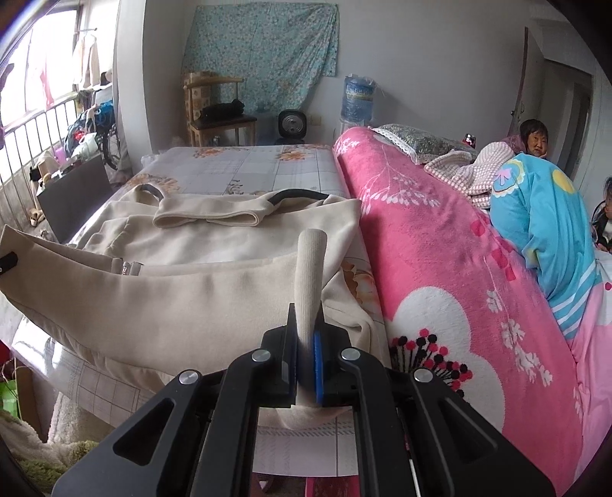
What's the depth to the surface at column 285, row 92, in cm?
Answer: 157 cm.
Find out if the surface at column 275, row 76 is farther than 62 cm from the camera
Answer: Yes.
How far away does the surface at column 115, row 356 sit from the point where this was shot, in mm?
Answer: 138 mm.
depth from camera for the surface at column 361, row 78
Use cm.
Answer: 131 cm.
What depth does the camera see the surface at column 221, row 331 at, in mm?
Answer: 146 mm.
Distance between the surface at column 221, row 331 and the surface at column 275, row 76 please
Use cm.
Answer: 197 cm.
